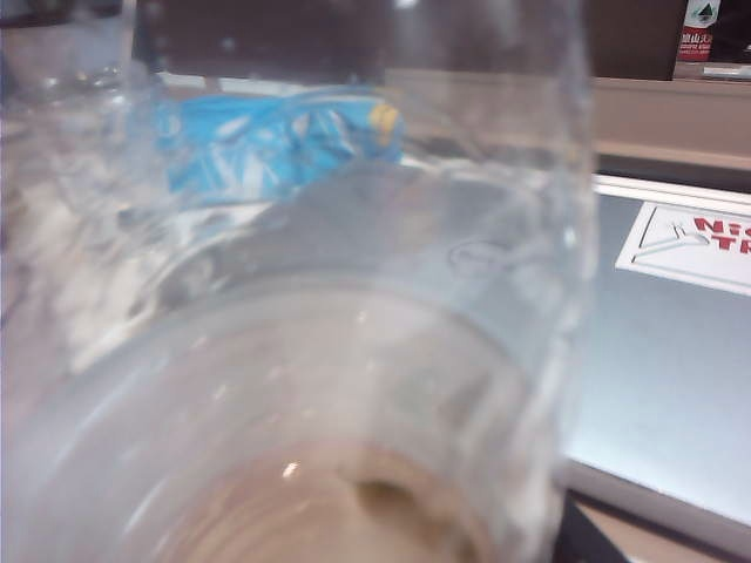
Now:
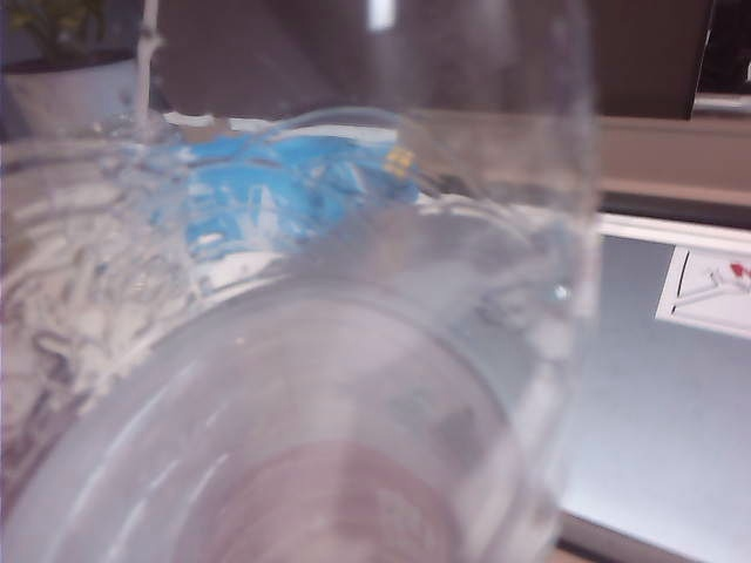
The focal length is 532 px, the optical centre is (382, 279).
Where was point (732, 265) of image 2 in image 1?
[696, 219]
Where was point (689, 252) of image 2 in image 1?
[656, 208]
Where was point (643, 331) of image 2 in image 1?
[602, 277]
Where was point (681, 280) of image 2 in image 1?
[644, 233]
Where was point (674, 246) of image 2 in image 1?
[642, 202]
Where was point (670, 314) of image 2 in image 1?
[630, 263]
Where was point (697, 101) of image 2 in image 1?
[679, 64]
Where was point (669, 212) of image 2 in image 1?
[645, 174]
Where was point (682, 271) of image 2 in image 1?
[647, 224]
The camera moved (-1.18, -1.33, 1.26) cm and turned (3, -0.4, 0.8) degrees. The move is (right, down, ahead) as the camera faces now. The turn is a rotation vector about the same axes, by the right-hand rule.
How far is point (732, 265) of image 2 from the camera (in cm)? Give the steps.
In image 1: (696, 219)
Lens distortion: small
Without the rotation = (696, 219) rotated by (-3, 0.4, -0.8) degrees = (699, 242)
Disparity in x = 699 − 732 = -33 px
Pixels from centre = 699 − 382 = 317 px
Depth = (focal length × move right − pixels from centre × move ahead) ÷ disparity = (532 × (-1.18) − 317 × 1.26) ÷ (-33) = (-627.76 − 399.42) ÷ (-33) = -1027.18 ÷ (-33) = 31.1 cm
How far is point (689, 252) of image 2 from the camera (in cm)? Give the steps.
In image 1: (656, 208)
Lens distortion: small
Without the rotation = (656, 208) rotated by (-3, 0.4, -0.8) degrees = (658, 232)
Disparity in x = 658 − 689 = -31 px
Pixels from centre = 658 − 382 = 276 px
Depth = (focal length × move right − pixels from centre × move ahead) ÷ disparity = (532 × (-1.18) − 276 × 1.26) ÷ (-31) = (-627.76 − 347.76) ÷ (-31) = -975.52 ÷ (-31) = 31.5 cm
